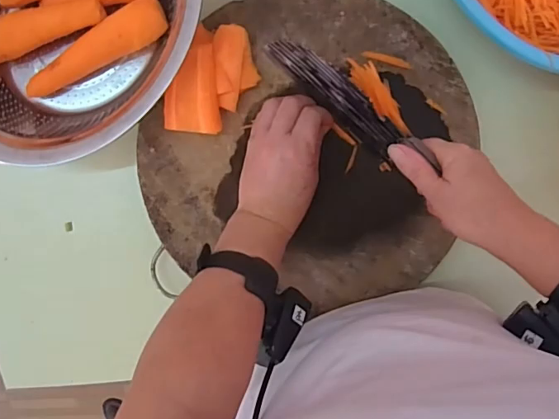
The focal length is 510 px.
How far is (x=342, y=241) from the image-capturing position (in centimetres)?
50.5

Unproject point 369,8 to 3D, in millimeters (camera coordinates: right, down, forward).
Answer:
(87, -200, 470)

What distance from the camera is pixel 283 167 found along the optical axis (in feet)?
1.414

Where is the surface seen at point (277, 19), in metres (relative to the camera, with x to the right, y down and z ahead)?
(-0.004, -0.185, 0.471)

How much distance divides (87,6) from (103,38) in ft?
0.129

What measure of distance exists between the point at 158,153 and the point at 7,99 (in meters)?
0.190

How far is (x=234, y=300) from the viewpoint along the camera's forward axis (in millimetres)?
365

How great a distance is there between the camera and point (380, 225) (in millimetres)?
503

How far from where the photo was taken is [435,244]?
506mm

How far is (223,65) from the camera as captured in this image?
0.458 meters

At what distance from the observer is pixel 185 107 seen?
1.504 ft

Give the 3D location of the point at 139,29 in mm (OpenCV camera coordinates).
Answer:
(-140, -178, 467)

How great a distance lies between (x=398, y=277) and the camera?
0.501m

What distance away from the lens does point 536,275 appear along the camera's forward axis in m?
0.348
